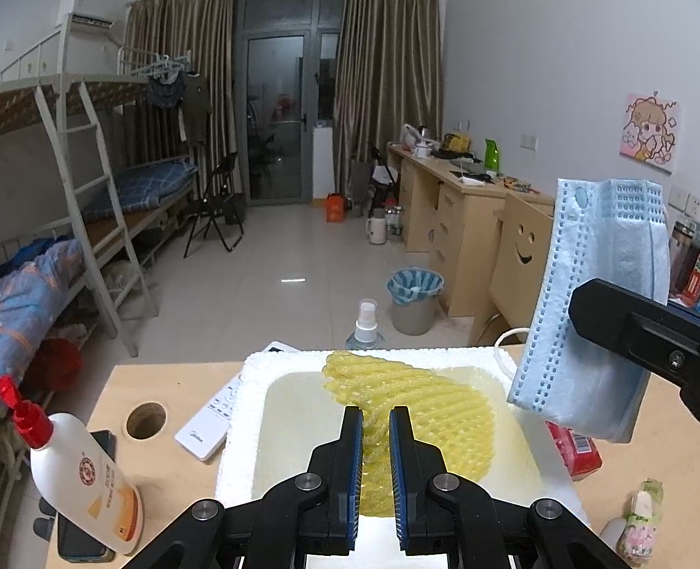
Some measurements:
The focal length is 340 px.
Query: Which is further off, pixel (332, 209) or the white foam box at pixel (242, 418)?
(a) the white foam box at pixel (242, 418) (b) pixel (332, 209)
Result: (b)
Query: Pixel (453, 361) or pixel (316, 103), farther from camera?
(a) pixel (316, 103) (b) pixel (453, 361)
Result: (a)
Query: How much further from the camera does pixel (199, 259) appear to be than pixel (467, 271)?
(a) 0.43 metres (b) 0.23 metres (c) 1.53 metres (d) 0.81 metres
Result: (d)
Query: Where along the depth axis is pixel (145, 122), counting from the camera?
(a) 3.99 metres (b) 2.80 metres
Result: (b)
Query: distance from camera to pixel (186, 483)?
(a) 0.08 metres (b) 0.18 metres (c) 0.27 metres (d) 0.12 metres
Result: (c)
